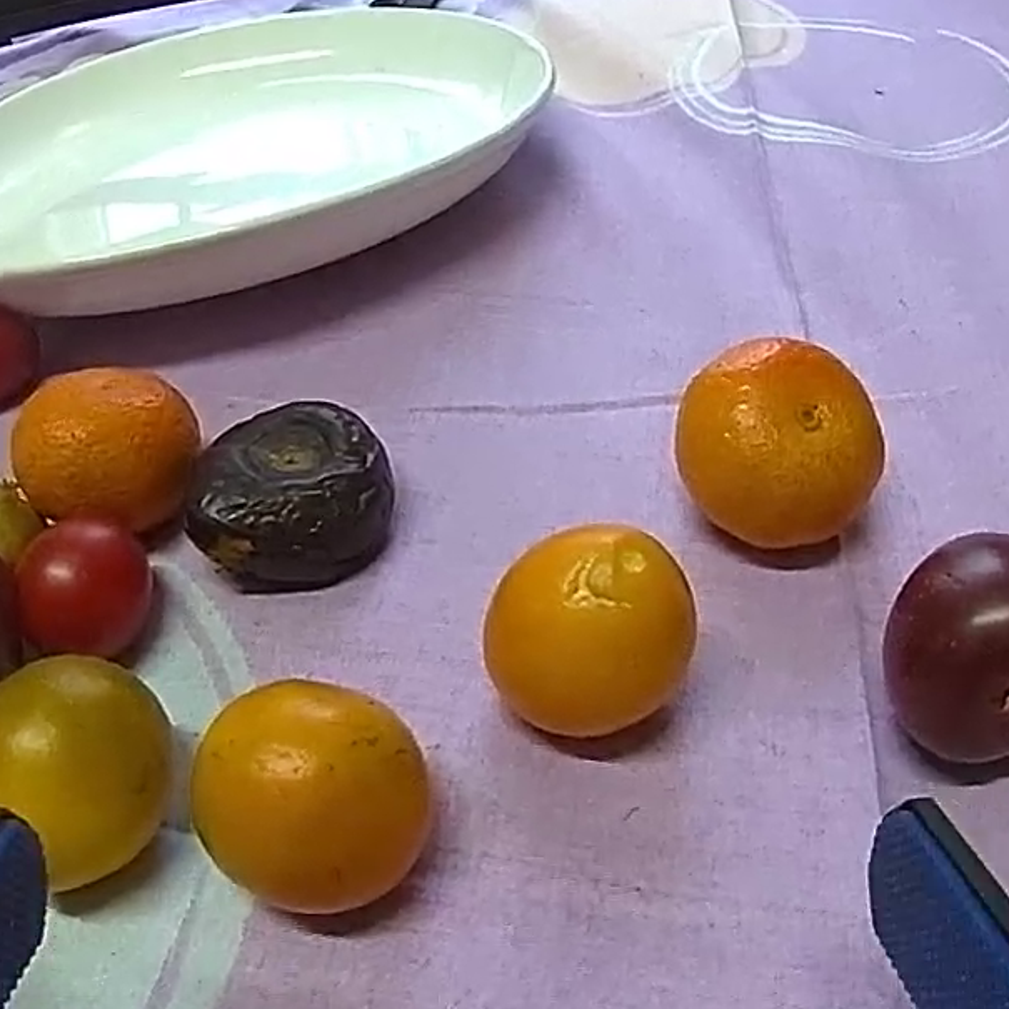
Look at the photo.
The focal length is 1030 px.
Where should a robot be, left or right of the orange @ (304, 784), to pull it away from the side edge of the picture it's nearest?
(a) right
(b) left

(a)

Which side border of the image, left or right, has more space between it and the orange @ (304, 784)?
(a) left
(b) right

(b)

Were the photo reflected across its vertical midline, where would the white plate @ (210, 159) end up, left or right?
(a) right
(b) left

(a)

